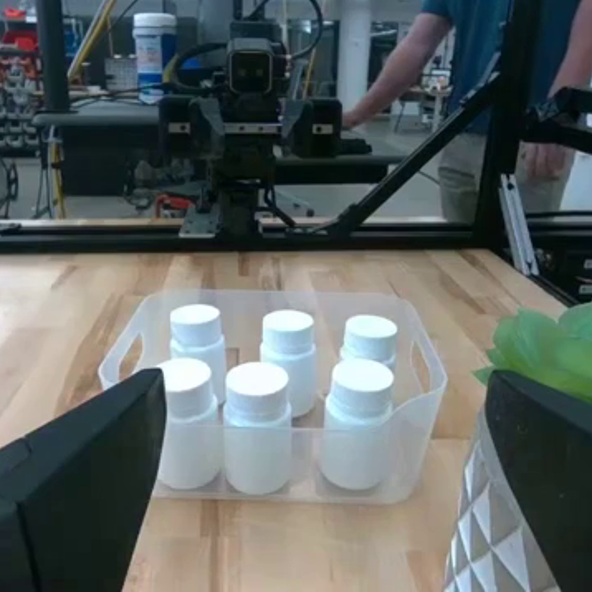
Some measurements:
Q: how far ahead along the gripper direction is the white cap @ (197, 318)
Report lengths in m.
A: 0.266 m.
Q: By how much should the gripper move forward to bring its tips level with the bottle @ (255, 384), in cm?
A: 19.4 cm.
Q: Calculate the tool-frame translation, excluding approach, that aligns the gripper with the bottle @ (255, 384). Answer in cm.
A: Left 2.6 cm / down 10.5 cm.
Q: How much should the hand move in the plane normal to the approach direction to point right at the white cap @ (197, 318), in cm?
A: Left 7.2 cm / down 9.1 cm.
